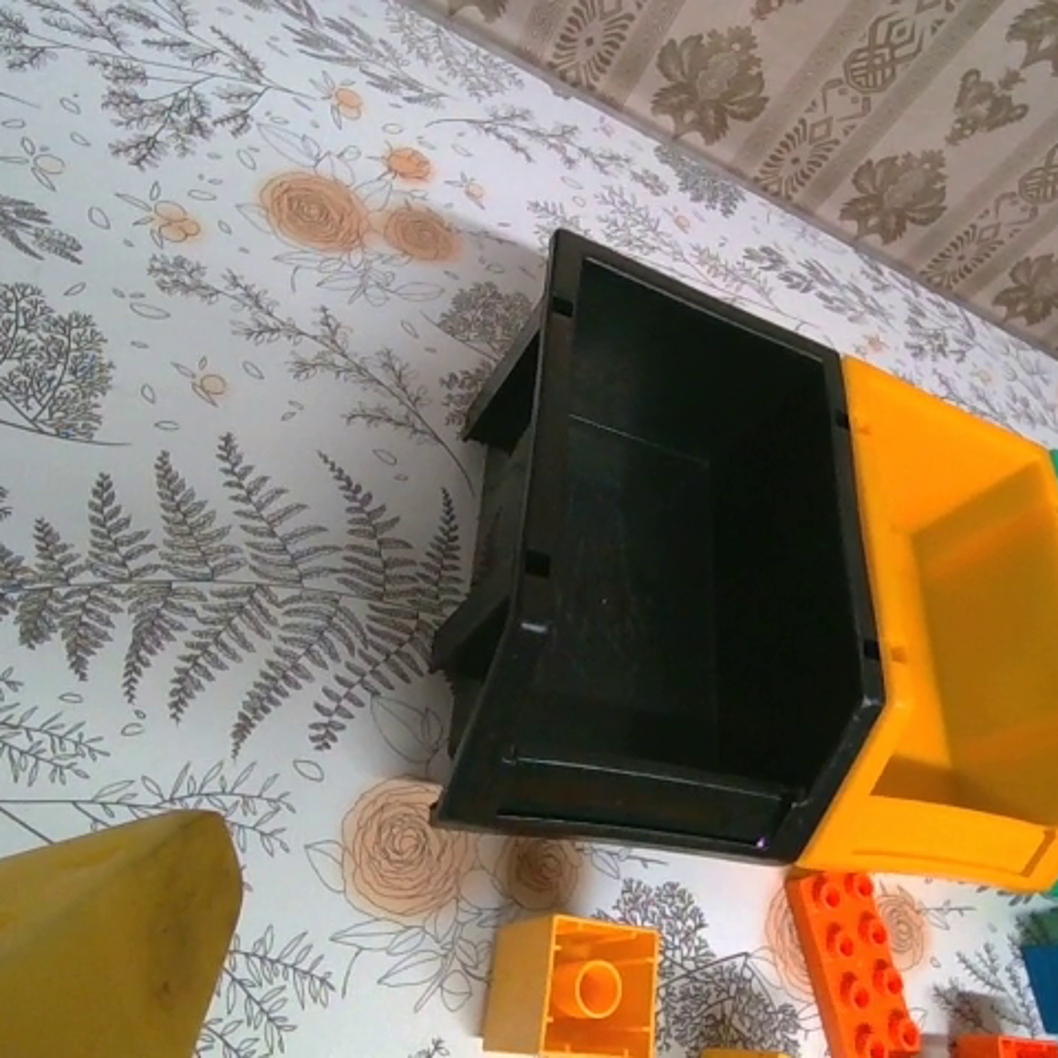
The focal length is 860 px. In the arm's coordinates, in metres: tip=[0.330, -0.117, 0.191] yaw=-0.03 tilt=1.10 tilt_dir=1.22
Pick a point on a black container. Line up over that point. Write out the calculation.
Black container: at (682, 598)
Going straight down, the gripper lands at: (312, 973)
Offset right in the picture ≈ 0.113 m
Offset up in the picture ≈ 0.134 m
Picture right, in the arm's axes = (cos(yaw), sin(yaw)) = (cos(-0.03), sin(-0.03)) = (1.000, -0.030)
Picture up, in the arm's axes = (-sin(yaw), cos(yaw)) = (0.030, 1.000)
Move = offset right × picture right + offset up × picture up = 0.113 × (1.000, -0.030) + 0.134 × (0.030, 1.000) = (0.117, 0.131) m
Target = tip + move = (0.330, -0.117) + (0.117, 0.131) = (0.447, 0.014) m
Length of the move = √(0.117² + 0.131²) = 0.176 m
Lined up already (within 0.02 m)? 0.176 ≥ 0.02, so no
